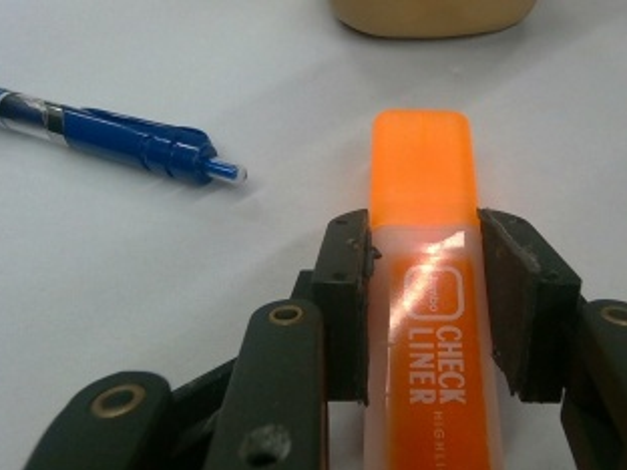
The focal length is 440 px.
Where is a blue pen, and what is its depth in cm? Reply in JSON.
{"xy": [105, 135], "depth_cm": 12.2}
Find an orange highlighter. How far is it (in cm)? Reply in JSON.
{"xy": [425, 252], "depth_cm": 8.4}
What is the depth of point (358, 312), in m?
0.07
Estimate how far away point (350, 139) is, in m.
0.13
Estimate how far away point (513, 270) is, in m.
0.08
